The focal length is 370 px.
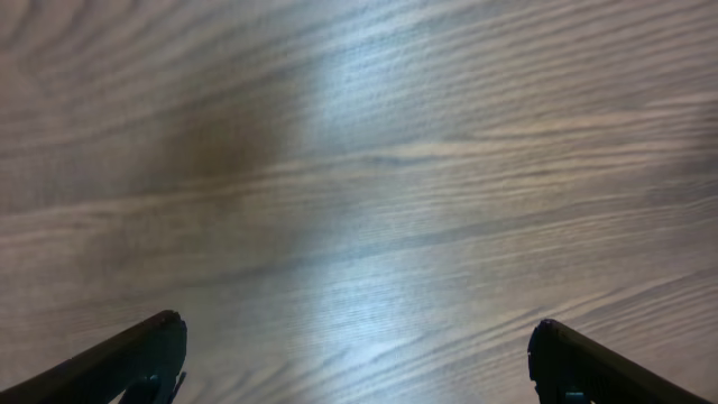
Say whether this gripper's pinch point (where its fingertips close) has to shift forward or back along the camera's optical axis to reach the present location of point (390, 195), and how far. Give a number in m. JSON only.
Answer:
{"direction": "forward", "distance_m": 0.175}

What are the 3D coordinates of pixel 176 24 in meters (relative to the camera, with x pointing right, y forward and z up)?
(-0.111, 0.217, 0.108)

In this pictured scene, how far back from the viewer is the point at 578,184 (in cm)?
29.0

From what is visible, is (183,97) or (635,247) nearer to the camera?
(183,97)

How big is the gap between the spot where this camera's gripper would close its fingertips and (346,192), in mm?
174

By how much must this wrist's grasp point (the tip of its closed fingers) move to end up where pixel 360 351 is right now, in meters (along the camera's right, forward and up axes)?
(0.001, 0.213, -0.092)

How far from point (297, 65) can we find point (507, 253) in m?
0.217

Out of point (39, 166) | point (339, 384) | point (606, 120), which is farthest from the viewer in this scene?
point (339, 384)

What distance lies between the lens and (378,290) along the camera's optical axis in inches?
11.50

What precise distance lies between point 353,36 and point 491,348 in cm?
28.4

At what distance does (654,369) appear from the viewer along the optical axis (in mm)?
367

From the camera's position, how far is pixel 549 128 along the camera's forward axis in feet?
0.894

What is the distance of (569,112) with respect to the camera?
271mm

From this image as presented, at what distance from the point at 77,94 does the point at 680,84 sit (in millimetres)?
424

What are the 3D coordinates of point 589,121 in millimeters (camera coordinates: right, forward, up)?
(175, 275, 62)

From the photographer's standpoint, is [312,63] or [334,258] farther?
[334,258]

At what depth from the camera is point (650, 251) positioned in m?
0.321

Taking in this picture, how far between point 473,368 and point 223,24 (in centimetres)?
34.0

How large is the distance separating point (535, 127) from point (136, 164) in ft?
0.923

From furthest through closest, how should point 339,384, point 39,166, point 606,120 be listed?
point 339,384 > point 606,120 > point 39,166

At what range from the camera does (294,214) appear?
26.3cm

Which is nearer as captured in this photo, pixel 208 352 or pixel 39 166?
pixel 39 166

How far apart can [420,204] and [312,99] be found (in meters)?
0.109

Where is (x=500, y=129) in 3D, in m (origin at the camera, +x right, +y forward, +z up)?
(0.103, 0.267, 0.054)

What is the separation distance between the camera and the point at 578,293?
0.323 metres

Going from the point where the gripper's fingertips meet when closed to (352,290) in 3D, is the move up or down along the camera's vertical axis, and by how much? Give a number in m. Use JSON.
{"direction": "down", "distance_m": 0.035}

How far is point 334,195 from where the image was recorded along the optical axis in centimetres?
26.4
